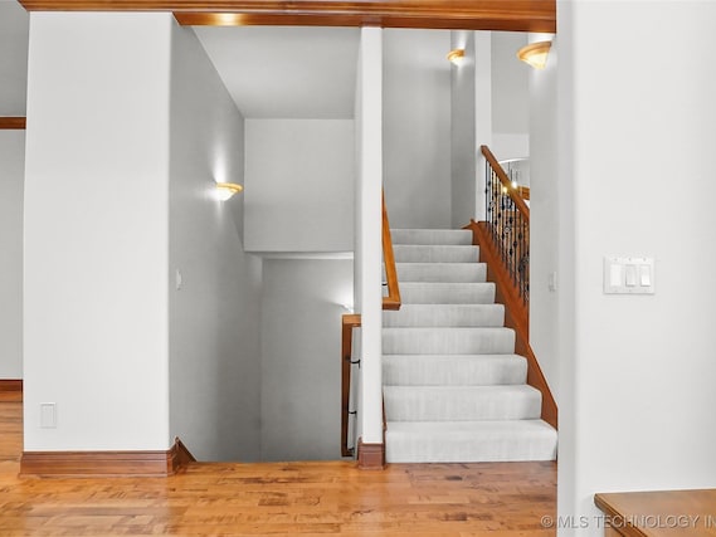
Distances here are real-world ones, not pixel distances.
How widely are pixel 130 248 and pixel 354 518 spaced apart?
1.95 m

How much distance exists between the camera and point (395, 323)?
4.99 meters

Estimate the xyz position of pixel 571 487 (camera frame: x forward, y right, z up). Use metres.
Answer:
(1.80, 0.63, -0.65)

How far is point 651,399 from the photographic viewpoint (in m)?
1.78

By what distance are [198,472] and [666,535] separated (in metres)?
2.74

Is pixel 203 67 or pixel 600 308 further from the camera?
pixel 203 67

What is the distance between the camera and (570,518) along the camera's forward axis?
71.5 inches

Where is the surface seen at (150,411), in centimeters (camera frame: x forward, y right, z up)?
(356, -119, -83)

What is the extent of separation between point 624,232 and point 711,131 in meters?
0.40

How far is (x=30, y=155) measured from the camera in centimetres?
357

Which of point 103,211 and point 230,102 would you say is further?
point 230,102

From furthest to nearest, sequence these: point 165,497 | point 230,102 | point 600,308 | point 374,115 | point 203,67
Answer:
point 230,102
point 203,67
point 374,115
point 165,497
point 600,308

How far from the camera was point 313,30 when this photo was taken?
425 cm

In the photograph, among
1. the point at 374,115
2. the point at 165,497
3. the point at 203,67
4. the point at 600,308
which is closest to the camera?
the point at 600,308

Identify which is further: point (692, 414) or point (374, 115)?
point (374, 115)

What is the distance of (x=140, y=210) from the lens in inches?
140

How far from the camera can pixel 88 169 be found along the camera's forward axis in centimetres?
358

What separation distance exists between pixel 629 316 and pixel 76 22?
3.42 metres

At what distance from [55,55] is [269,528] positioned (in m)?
2.88

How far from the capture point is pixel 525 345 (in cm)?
464

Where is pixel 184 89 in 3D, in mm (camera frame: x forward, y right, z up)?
(3999, -1123, 1157)

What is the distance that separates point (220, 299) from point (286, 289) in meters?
2.78

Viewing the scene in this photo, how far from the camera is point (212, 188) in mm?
4900
